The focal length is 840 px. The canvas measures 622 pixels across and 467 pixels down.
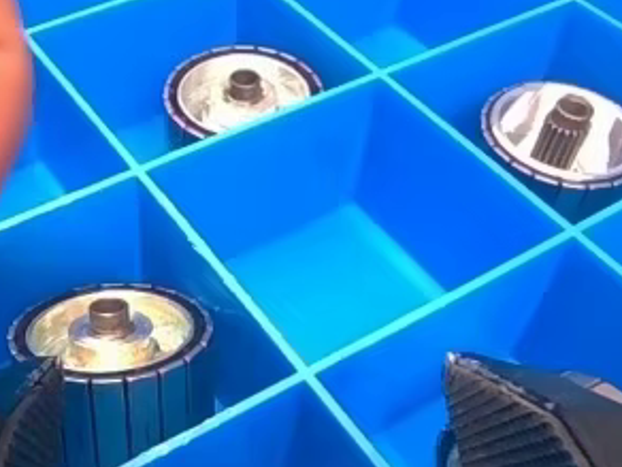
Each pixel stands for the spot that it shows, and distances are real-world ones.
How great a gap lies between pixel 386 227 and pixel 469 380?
0.331ft

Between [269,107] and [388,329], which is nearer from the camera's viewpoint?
[388,329]

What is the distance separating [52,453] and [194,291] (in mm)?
60

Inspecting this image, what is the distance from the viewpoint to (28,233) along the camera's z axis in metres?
0.144

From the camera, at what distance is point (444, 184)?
180 mm

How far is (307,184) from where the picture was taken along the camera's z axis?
191 millimetres

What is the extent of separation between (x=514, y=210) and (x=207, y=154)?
5.8cm

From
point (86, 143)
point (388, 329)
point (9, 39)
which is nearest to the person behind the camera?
point (9, 39)

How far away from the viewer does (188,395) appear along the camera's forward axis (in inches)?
5.42

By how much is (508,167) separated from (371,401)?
0.066 metres

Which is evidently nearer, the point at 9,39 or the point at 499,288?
the point at 9,39

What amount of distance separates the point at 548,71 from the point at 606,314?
8.3cm

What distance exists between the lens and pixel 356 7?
239 millimetres

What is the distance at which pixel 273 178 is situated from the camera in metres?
0.182

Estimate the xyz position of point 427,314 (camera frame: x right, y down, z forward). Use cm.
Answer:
(1.8, 1.3, 13.9)

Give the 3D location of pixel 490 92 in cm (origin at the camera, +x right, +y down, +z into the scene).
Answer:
(4.1, -3.3, 21.1)

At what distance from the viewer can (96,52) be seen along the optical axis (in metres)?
0.194

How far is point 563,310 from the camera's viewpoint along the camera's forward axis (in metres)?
0.163

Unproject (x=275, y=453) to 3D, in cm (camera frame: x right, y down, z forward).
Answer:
(-0.6, 3.6, 13.9)

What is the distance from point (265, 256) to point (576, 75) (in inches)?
3.38

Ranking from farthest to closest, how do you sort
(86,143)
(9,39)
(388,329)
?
1. (86,143)
2. (388,329)
3. (9,39)

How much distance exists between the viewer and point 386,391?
0.150m

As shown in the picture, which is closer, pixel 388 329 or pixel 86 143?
pixel 388 329
